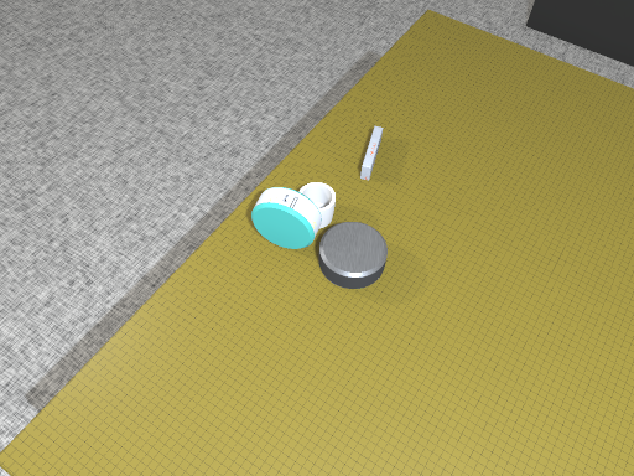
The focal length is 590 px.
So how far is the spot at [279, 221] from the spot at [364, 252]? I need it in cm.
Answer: 11.2
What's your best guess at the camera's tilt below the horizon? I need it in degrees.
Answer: 54
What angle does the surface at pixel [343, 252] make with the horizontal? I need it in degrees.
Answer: 0
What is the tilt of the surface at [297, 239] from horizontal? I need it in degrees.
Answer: 90
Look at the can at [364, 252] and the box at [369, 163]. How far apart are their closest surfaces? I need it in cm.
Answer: 10.1
